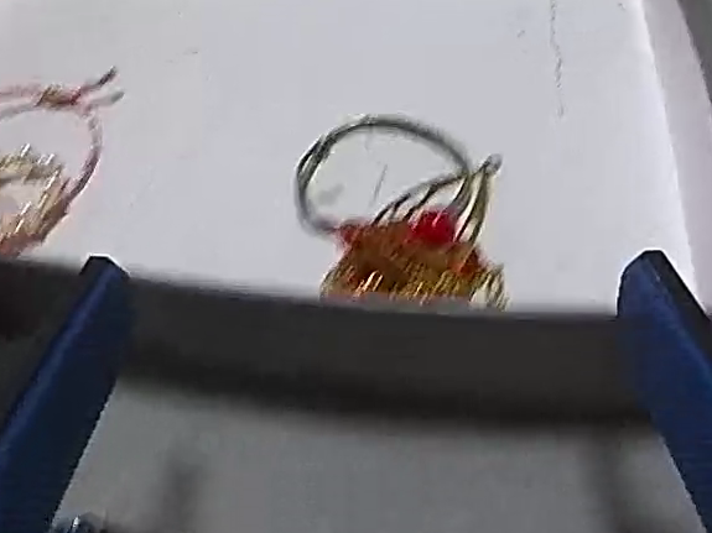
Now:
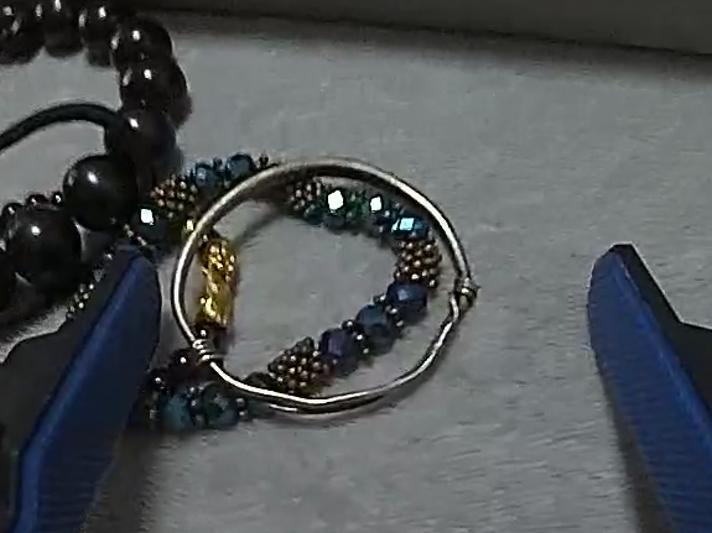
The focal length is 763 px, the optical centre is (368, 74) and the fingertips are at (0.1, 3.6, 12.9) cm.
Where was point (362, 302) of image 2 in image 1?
out of view
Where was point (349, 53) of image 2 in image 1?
[195, 407]
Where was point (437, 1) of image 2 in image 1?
[274, 375]
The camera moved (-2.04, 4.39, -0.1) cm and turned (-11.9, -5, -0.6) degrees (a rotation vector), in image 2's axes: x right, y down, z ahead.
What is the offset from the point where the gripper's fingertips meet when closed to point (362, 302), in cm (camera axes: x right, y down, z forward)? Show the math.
Match in image 1: out of view, so can't triangulate
Depth ≈ 12.5 cm
Right of the camera ≈ -0.1 cm
Down from the camera ≈ 3.9 cm
From the fingertips = (right, down, depth) - fingertips = (-0.1, 3.9, 12.5) - (0.1, 3.6, 12.9) = (-0.2, 0.3, -0.4) cm
Would the fingertips close on that exact spot? yes
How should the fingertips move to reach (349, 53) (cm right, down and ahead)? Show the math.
Match in image 1: (195, 407)
Lens distortion: too large to triangulate
Depth ≈ 16.7 cm
Right of the camera = (x - centre x) · depth / focal length = (349 - 368) · 16.7 / 763 = -0.4 cm
Down from the camera = (y - centre y) · depth / focal length = (53 - 74) · 16.7 / 763 = -0.5 cm
From the fingertips = (right, down, depth) - fingertips = (-0.4, -0.5, 16.7) - (0.1, 3.6, 12.9) = (-0.5, -4.1, 3.8) cm
Would the fingertips close on that exact spot? no
